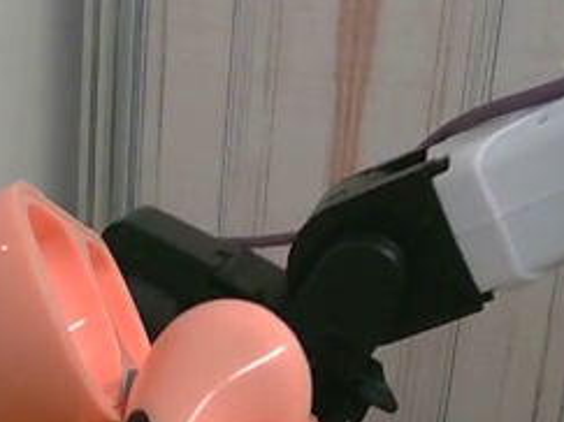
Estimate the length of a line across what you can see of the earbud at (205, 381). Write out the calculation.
Physical span: about 1.4 cm
Edge pixels: (135, 381), (309, 381)
Apparent span = 309 - 135 = 174 px
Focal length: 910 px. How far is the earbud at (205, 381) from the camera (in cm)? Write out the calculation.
Depth = focal length * physical span / apparent span = 910 * 1.4 / 174 = 7.3 cm
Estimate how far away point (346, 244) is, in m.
0.33
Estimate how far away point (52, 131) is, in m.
0.95
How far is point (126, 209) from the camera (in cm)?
92.9
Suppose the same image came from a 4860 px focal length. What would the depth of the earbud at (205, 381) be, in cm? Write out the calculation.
Depth = focal length * physical span / apparent span = 4860 * 1.4 / 174 = 39.1 cm
